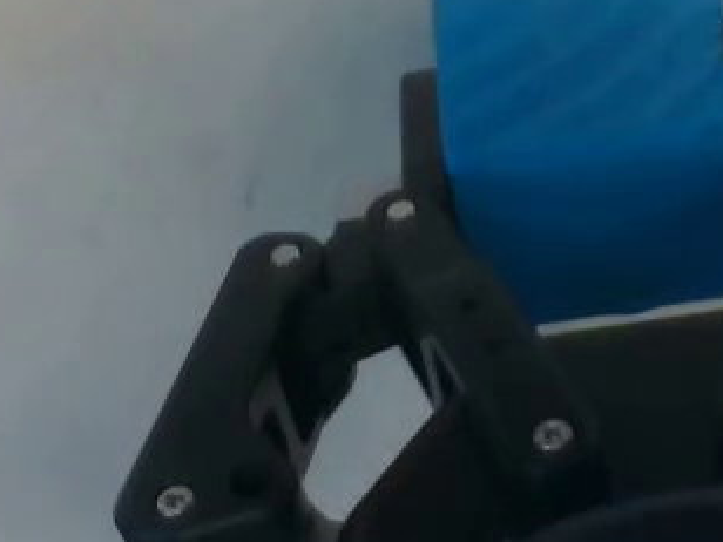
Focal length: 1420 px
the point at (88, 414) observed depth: 43.2 centimetres
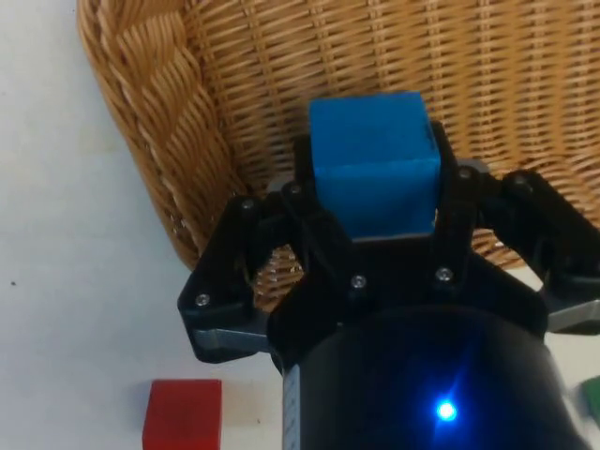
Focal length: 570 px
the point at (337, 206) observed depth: 20.0 centimetres
